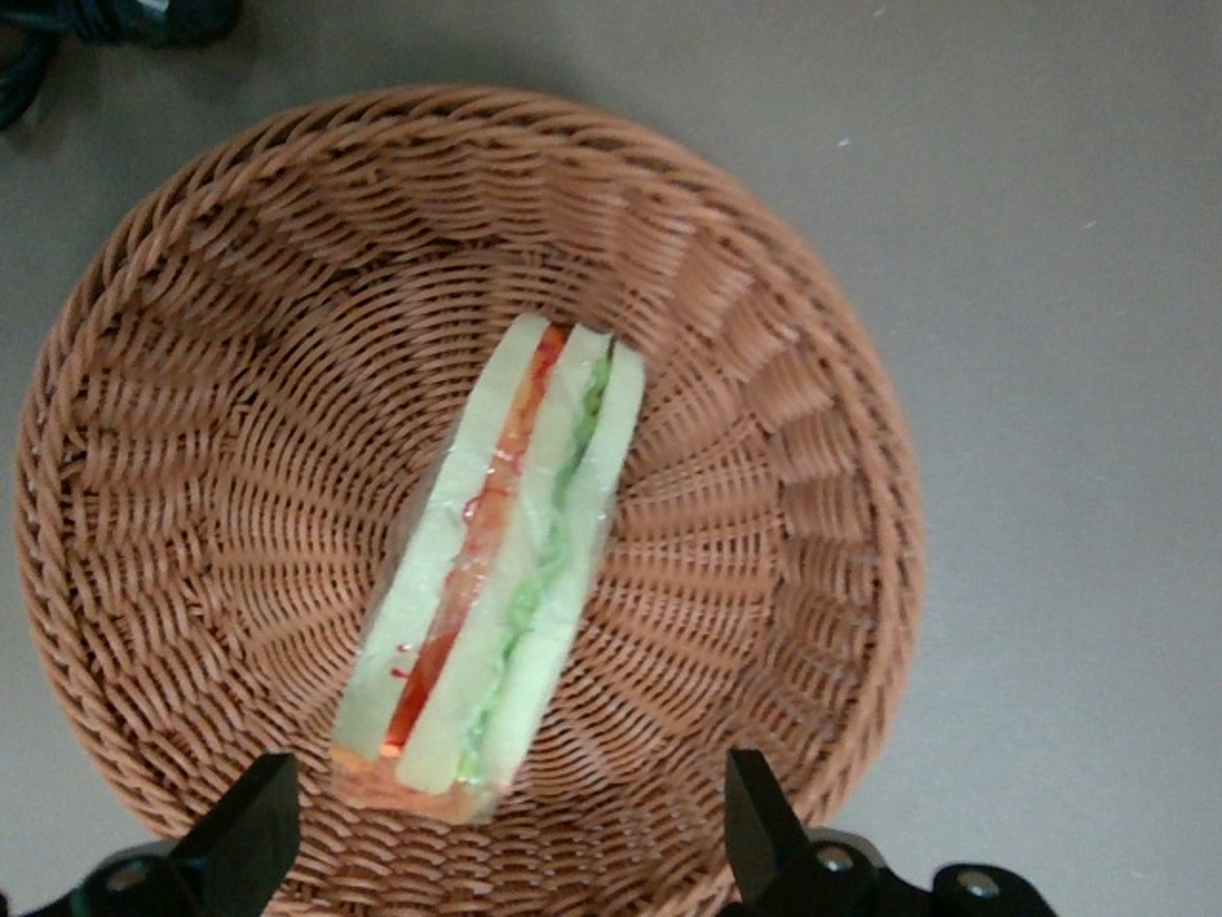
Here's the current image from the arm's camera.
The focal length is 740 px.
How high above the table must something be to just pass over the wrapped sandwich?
11.8 centimeters
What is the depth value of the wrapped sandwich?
18.9 centimeters
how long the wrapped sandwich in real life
15.3 centimeters
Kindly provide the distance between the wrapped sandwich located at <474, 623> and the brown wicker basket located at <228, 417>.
14.6 centimeters
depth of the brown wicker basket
27.0 centimeters
